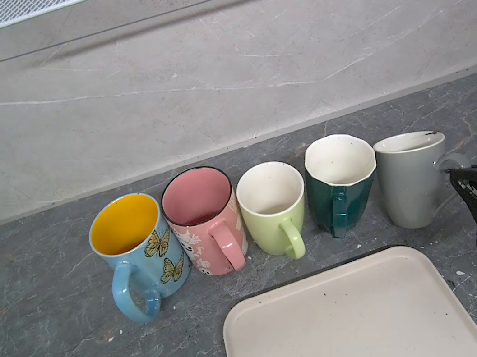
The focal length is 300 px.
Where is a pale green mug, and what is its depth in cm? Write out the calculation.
Position in the image: (270, 187)
Edge pixels: (270, 162), (270, 254)
Span in the image = 254 - 162 = 92 px
True span ≈ 11.4 cm
Distance = focal length · true span / span in the image = 300 · 11.4 / 92 = 37.2 cm
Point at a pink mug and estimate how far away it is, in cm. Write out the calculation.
Position in the image: (198, 202)
Edge pixels: (189, 169), (219, 274)
Span in the image = √((219 - 189)² + (274 - 169)²) = 109 px
True span ≈ 13.5 cm
Distance = focal length · true span / span in the image = 300 · 13.5 / 109 = 37.2 cm
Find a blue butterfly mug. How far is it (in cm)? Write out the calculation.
Position in the image: (132, 228)
Edge pixels: (109, 203), (161, 298)
Span in the image = √((161 - 109)² + (298 - 203)²) = 108 px
True span ≈ 12.9 cm
Distance = focal length · true span / span in the image = 300 · 12.9 / 108 = 35.8 cm
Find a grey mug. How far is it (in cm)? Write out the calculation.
Position in the image: (412, 157)
Edge pixels: (413, 132), (435, 215)
Span in the image = √((435 - 413)² + (215 - 132)²) = 86 px
True span ≈ 10.7 cm
Distance = focal length · true span / span in the image = 300 · 10.7 / 86 = 37.3 cm
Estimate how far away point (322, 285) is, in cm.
39.2
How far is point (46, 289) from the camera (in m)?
0.454
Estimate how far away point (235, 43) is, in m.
0.495
